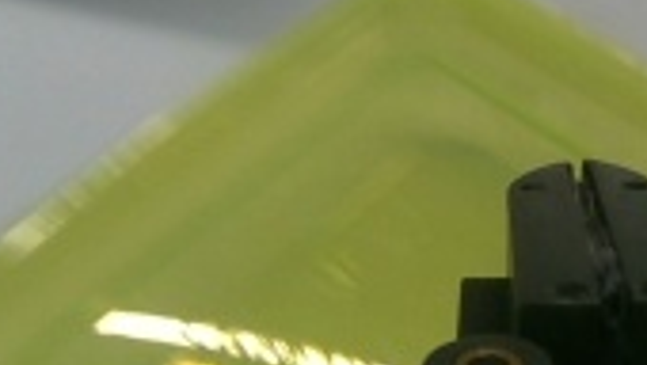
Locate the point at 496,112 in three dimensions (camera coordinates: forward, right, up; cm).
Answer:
(23.4, 5.0, 2.0)

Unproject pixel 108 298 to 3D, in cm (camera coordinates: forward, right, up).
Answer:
(22.9, -5.3, -3.0)

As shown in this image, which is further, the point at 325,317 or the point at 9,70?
the point at 9,70

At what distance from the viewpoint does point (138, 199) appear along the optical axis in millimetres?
247

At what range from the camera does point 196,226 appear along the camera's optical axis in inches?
9.26

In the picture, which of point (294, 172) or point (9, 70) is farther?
point (9, 70)

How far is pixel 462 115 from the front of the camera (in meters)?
0.236

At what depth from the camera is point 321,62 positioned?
0.856 ft

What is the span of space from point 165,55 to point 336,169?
0.079 meters

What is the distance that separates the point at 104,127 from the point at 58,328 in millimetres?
67

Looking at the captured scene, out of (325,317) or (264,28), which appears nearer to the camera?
(325,317)

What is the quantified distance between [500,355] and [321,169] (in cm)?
16.8

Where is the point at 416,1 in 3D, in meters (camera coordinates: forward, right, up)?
(0.267, 0.030, 0.058)

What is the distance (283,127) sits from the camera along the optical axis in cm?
24.9

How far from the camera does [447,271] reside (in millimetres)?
207

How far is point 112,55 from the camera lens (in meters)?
0.286

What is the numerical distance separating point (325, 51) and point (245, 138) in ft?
0.126

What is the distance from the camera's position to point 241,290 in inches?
8.63

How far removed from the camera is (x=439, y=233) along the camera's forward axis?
214 mm

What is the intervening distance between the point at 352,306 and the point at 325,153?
0.164ft

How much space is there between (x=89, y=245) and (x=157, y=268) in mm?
23
